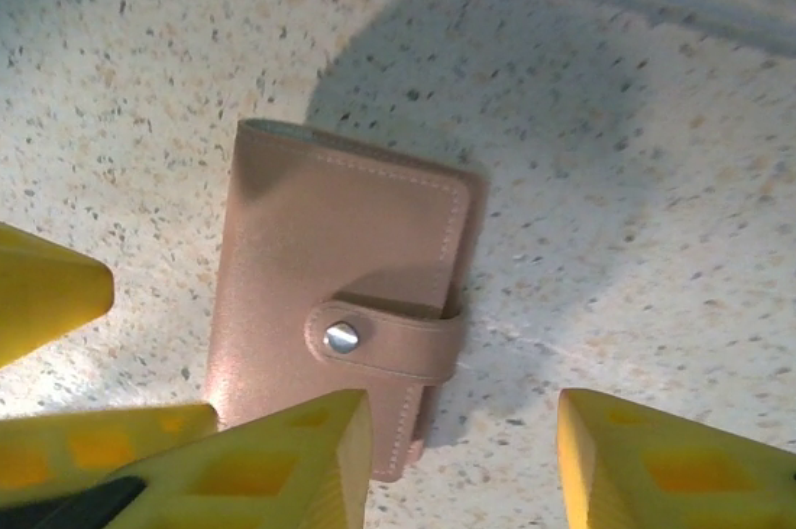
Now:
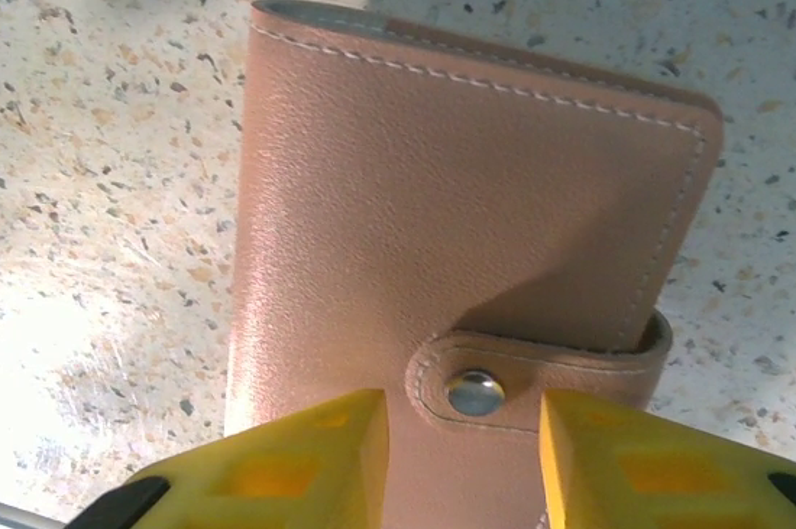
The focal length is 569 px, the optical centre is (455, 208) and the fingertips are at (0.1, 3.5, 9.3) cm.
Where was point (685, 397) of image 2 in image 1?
[497, 371]
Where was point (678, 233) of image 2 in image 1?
[464, 252]
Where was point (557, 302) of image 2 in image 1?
[390, 285]
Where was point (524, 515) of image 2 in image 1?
[383, 438]
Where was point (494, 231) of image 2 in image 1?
[354, 243]
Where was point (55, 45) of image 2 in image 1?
[139, 138]
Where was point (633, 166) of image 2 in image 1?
[425, 209]
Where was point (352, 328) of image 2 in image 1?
[280, 303]
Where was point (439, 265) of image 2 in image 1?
[327, 264]
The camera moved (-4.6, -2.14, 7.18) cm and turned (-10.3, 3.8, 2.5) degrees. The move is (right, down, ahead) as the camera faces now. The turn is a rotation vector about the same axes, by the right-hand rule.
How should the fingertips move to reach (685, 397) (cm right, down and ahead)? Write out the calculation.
In image 1: (497, 371)
Lens distortion: small
Corrected for the turn = (497, 371) rotated by (10.3, -3.8, -2.5) degrees = (463, 263)
Disparity in x = 463 - 685 = -222 px
Pixels from centre = 463 - 455 = 8 px
Depth = (focal length × move right - pixels from centre × move ahead) / disparity = (569 × (-4.6) - 8 × 7.18) / (-222) = (-2617.4 - 57.44) / (-222) = -2674.84 / (-222) = 12.0 cm
Right of the camera = (x - centre x) × depth / focal length = (685 - 455) × 12.0 / 569 = 4.9 cm
Down from the camera = (y - centre y) × depth / focal length = (397 - 208) × 12.0 / 569 = 4.0 cm
From the fingertips = (right, down, depth) - fingertips = (4.9, 4.0, 12.0) - (0.1, 3.5, 9.3) = (4.8, 0.5, 2.7) cm
Between the fingers? no
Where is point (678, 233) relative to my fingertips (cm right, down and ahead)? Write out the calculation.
In image 1: (464, 252)
Lens distortion: small
Corrected for the turn = (464, 252) rotated by (10.3, -3.8, -2.5) degrees = (426, 150)
Disparity in x = 426 - 678 = -252 px
Pixels from centre = 426 - 455 = -29 px
Depth = (focal length × move right - pixels from centre × move ahead) / disparity = (569 × (-4.6) - (-29) × 7.18) / (-252) = (-2617.4 - (-208.22)) / (-252) = -2409.18 / (-252) = 9.6 cm
Right of the camera = (x - centre x) × depth / focal length = (678 - 455) × 9.6 / 569 = 3.8 cm
Down from the camera = (y - centre y) × depth / focal length = (233 - 208) × 9.6 / 569 = 0.4 cm
From the fingertips = (right, down, depth) - fingertips = (3.8, 0.4, 9.6) - (0.1, 3.5, 9.3) = (3.7, -3.1, 0.3) cm
Between the fingers? no
